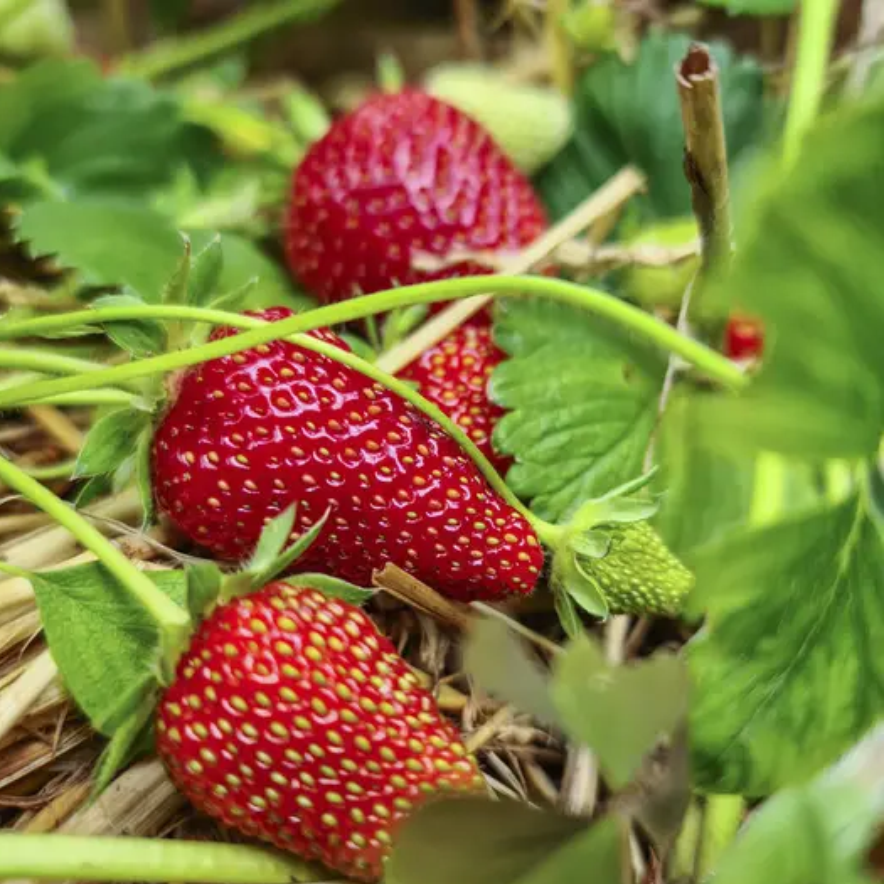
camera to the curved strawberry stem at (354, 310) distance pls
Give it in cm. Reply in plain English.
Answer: It's about 18.6 centimetres away.
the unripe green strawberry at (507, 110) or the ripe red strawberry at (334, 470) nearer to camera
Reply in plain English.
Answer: the ripe red strawberry
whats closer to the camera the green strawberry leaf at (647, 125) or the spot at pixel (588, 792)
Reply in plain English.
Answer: Going with the spot at pixel (588, 792).
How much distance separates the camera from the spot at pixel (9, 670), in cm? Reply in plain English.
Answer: Estimated at 20.4 centimetres.
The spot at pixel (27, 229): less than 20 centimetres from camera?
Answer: No
